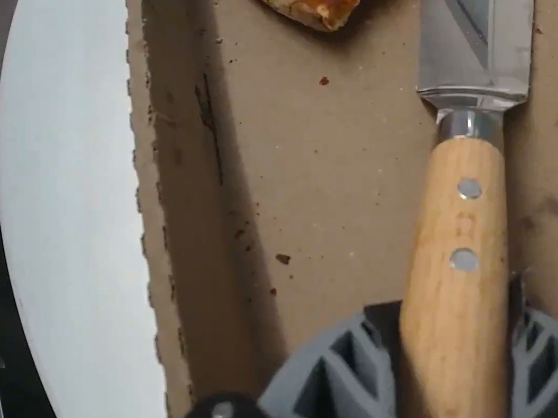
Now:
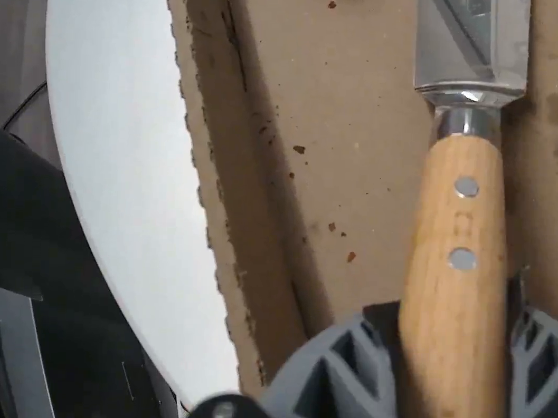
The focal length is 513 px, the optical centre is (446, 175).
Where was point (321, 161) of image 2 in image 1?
[308, 273]
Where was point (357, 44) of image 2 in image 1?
[353, 128]
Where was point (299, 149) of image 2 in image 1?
[283, 259]
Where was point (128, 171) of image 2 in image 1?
[81, 276]
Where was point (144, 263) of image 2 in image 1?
[97, 394]
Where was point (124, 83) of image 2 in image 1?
[81, 166]
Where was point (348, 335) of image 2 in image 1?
on the gripper
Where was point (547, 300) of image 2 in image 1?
out of view
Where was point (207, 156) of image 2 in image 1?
[167, 294]
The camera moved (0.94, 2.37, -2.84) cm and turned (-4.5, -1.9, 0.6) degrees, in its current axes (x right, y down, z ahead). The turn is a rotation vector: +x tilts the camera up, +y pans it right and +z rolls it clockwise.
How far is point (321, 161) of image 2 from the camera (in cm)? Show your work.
Match in image 1: (308, 273)
Lens distortion: small
Without the rotation = (308, 273) rotated by (4.5, 1.9, -0.6) degrees = (328, 232)
Parallax in y = 232 − 161 = 71 px
Pixels from centre = 232 − 175 = 57 px
Depth = (focal length × move down − pixels from centre × move ahead) / parallax = (513 × 2.37 − 57 × (-2.84)) / 71 = (1215.81 − (-161.88)) / 71 = 1377.69 / 71 = 19.4 cm
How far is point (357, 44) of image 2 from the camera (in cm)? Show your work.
Match in image 1: (353, 128)
Lens distortion: small
Without the rotation = (353, 128) rotated by (4.5, 1.9, -0.6) degrees = (369, 88)
Parallax in y = 88 − 44 = 44 px
Pixels from centre = 88 − 175 = -87 px
Depth = (focal length × move down − pixels from centre × move ahead) / parallax = (513 × 2.37 − (-87) × (-2.84)) / 44 = (1215.81 − 247.08) / 44 = 968.73 / 44 = 22.0 cm
